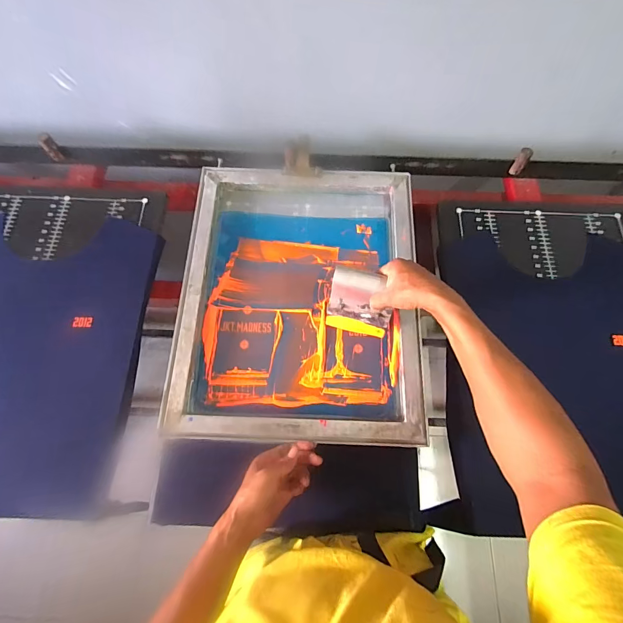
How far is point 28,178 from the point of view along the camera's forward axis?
2.576ft

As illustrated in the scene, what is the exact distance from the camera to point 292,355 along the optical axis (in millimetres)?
613

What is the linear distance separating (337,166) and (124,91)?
46.8 cm

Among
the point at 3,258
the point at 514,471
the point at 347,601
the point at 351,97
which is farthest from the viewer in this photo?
the point at 351,97

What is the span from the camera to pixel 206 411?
586 millimetres

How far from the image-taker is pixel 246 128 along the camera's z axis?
33.99 inches

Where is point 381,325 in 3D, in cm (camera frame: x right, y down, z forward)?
(11.4, 2.2, 58.0)

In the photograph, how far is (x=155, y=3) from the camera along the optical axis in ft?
2.151

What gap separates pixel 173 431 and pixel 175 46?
73.6cm

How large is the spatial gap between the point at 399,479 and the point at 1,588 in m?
1.688

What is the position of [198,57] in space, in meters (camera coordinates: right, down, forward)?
(-0.235, -0.529, 0.744)

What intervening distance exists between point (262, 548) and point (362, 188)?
65.7cm

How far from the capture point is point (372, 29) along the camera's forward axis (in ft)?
2.384

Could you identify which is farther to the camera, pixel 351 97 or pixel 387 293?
pixel 351 97

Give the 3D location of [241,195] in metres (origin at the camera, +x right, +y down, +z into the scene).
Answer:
(-0.143, -0.235, 0.724)

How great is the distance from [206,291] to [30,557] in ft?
5.027

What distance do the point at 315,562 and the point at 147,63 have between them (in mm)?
909

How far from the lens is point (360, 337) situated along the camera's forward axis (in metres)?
0.625

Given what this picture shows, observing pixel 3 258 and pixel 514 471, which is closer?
pixel 514 471

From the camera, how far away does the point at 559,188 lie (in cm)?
93.3

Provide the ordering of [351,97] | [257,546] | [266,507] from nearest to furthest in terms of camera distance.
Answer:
1. [266,507]
2. [257,546]
3. [351,97]

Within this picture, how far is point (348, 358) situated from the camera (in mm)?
613

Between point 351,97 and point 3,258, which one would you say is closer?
point 3,258
